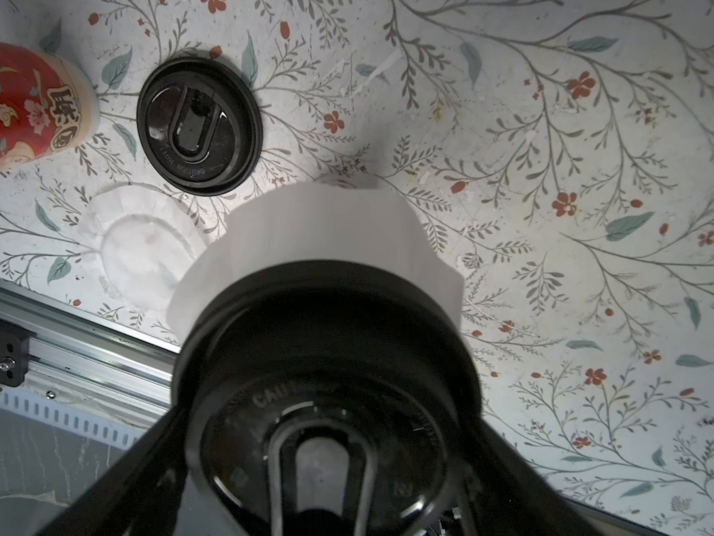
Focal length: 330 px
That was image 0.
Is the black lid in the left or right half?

left

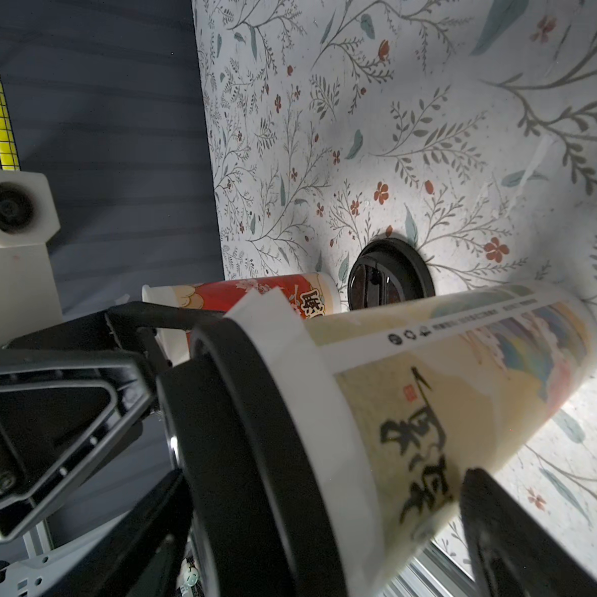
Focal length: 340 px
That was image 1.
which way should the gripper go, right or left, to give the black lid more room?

left

